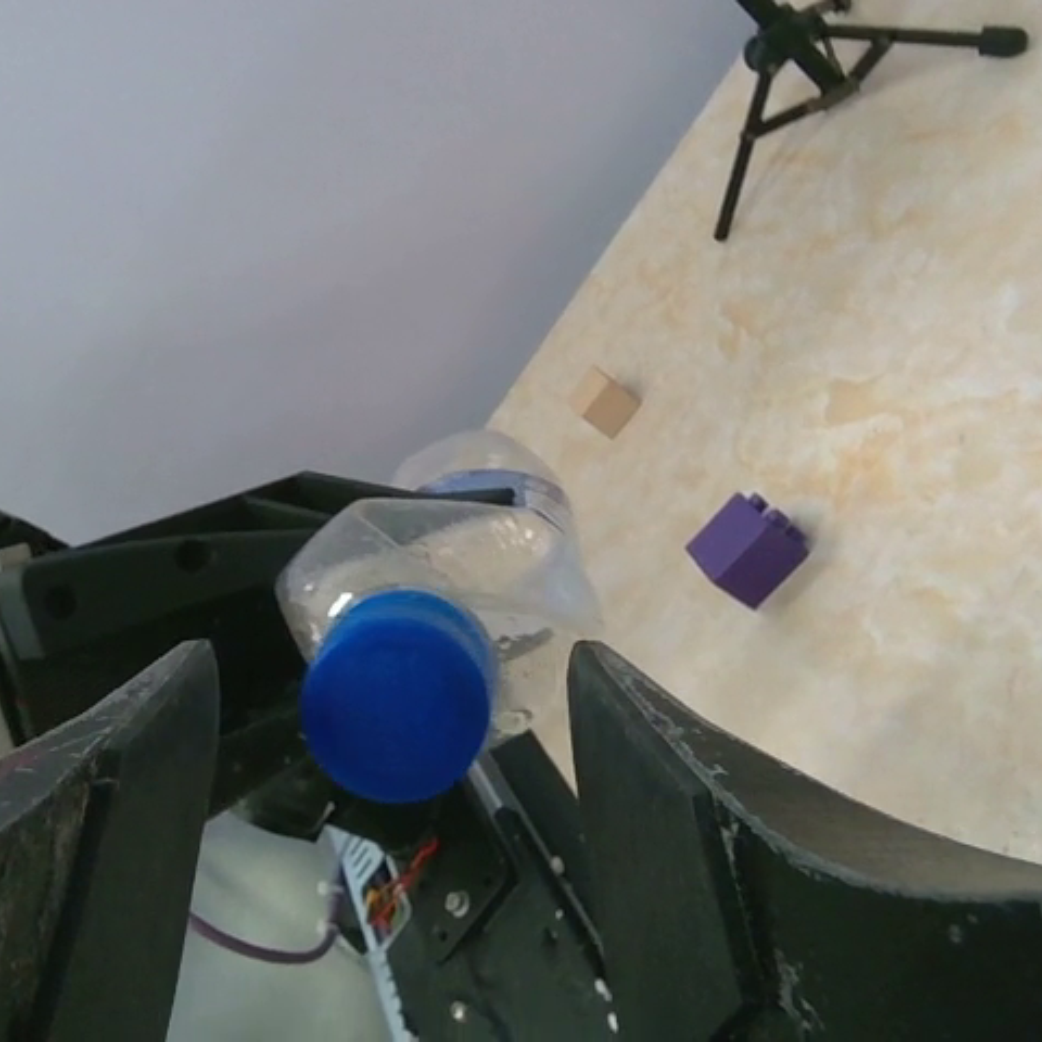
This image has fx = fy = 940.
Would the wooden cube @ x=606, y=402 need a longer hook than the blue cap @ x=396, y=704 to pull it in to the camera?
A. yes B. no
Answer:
A.
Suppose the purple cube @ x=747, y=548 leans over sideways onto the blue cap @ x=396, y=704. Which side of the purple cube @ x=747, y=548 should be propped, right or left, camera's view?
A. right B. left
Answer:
B.
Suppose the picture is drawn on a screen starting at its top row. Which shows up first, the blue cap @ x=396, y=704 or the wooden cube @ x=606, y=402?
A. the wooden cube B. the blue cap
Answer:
A.
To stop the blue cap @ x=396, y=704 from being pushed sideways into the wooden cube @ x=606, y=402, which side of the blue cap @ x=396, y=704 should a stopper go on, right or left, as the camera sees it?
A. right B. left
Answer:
A.
